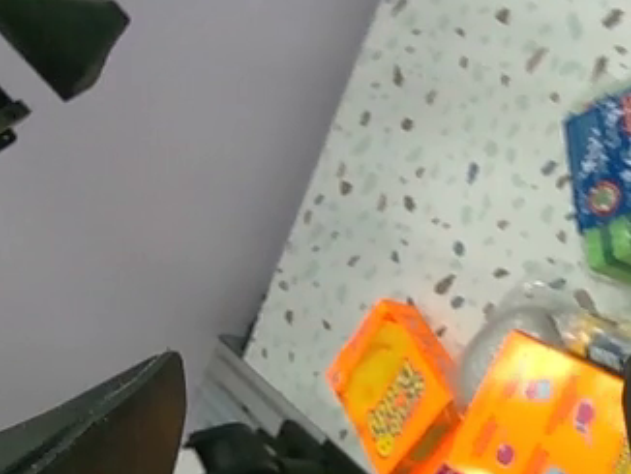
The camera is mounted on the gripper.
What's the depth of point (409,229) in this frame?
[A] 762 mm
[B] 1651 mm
[A] 762 mm

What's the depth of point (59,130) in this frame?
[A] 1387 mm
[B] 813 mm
[B] 813 mm

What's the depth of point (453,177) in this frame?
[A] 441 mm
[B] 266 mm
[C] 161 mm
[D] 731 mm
[D] 731 mm

